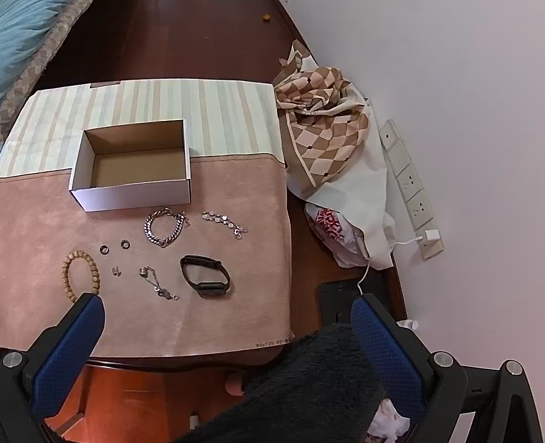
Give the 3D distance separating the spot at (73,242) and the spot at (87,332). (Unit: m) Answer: 0.390 metres
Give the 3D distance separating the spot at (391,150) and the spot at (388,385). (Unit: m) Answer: 0.921 metres
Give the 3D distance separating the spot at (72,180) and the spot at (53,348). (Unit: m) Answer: 0.381 metres
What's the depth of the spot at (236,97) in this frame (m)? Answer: 0.585 metres
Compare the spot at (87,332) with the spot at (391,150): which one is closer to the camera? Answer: the spot at (87,332)
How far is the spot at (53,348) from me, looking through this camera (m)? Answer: 0.063 metres
